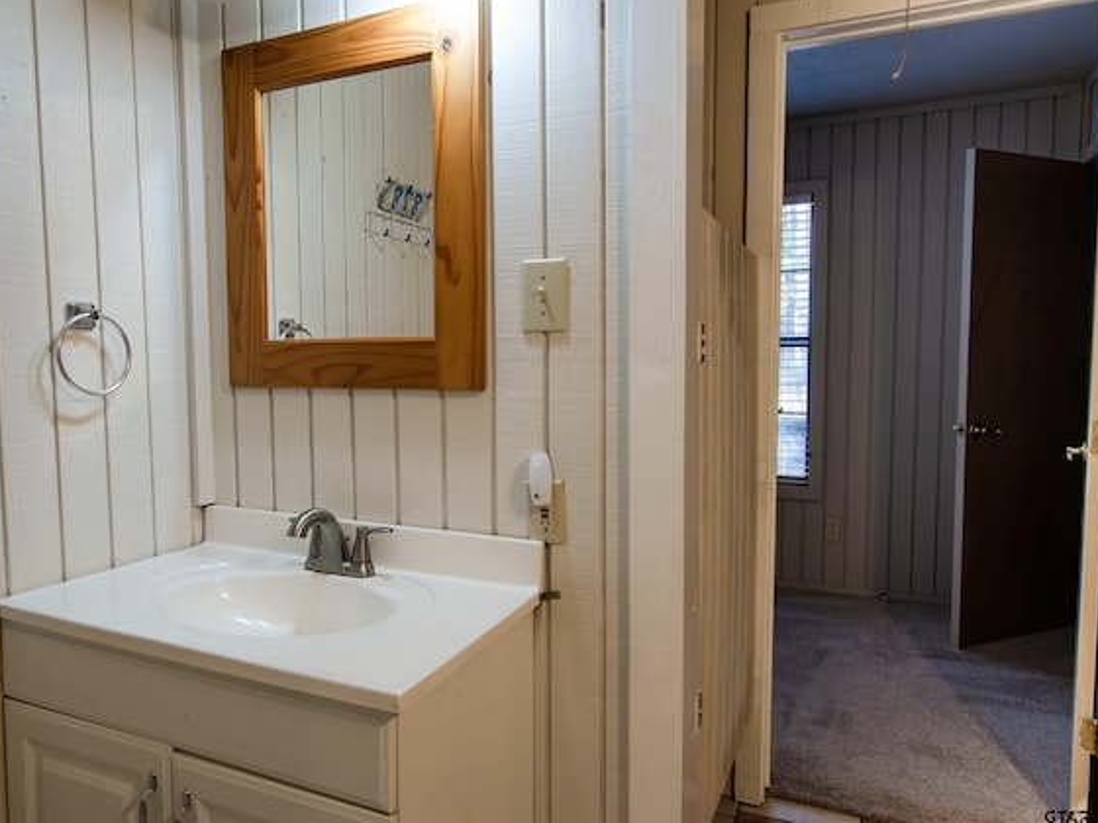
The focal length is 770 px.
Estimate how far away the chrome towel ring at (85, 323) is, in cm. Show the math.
Edge pixels: (90, 302), (90, 397)
True span ≈ 18.0 cm
Apparent span = 397 - 302 = 95 px
Distance from the camera = focal length * true span / apparent span = 770 * 18.0 / 95 = 145.9 cm
